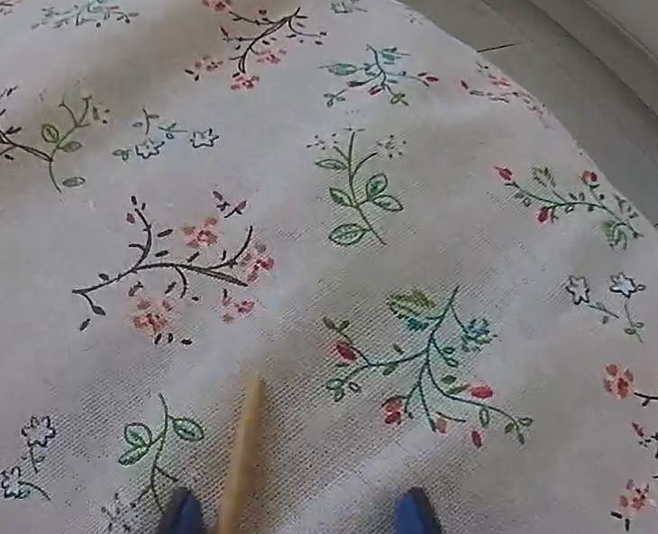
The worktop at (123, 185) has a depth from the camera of 16.5 centimetres.
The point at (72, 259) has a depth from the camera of 14.9 centimetres.
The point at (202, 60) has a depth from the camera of 19.6 centimetres.
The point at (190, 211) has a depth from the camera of 16.0 centimetres.
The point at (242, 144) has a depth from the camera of 17.4 centimetres.
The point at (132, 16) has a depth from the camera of 19.8 centimetres.
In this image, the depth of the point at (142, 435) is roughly 12.4 centimetres.
